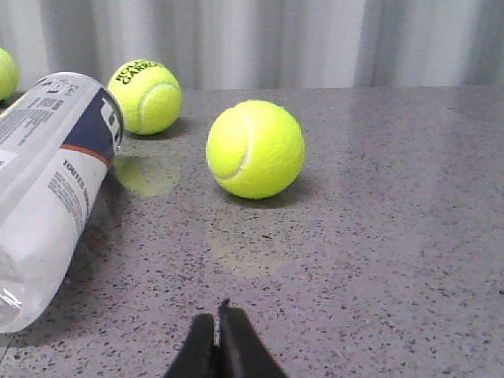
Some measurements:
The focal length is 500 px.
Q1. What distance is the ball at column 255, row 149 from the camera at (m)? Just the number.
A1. 0.304

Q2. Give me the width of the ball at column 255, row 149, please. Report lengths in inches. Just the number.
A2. 2.6

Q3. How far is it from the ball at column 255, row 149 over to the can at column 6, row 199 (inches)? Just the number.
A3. 5.9

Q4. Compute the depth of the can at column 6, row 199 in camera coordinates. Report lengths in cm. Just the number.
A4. 20.9

